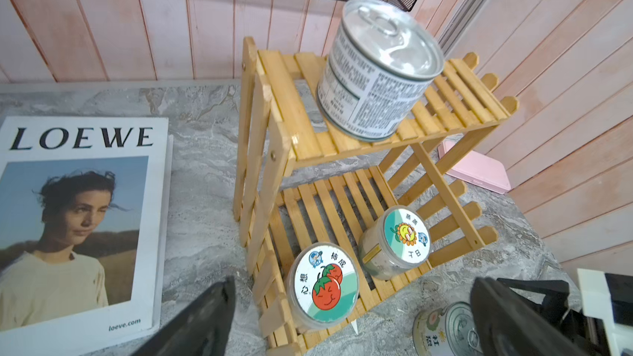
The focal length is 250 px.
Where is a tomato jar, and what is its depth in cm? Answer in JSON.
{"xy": [323, 279], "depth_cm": 28.7}
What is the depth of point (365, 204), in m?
0.466
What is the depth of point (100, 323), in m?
0.250
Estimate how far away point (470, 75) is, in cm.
32.4
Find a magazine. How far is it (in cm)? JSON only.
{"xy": [85, 170], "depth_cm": 31.7}
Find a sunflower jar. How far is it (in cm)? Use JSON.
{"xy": [395, 245], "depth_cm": 34.5}
